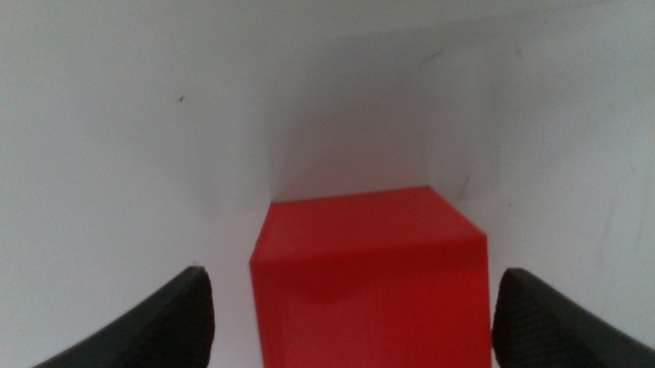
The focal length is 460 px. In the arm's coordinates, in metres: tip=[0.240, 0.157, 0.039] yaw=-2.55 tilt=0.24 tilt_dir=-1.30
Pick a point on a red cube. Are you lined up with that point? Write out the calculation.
Red cube: pixel (370, 276)
Where the gripper would land: (349, 311)
Offset right in the image ~ 0.003 m
Offset up in the image ~ 0.015 m
Image right, in the arm's axes = (cos(yaw), sin(yaw)) = (cos(-2.55), sin(-2.55)) = (-0.830, -0.558)
Image up, in the arm's axes = (-sin(yaw), cos(yaw)) = (0.558, -0.830)
Move = offset right * image right + offset up * image up = 0.003 * (-0.830, -0.558) + 0.015 * (0.558, -0.830) = (0.006, -0.014) m
New position = tip + move = (0.240, 0.157) + (0.006, -0.014) = (0.246, 0.143) m
Distance to move = sqrt(0.006**2 + (-0.014)**2) = 0.015 m
Lined up (within 0.02 m)? 0.015 < 0.02, so yes
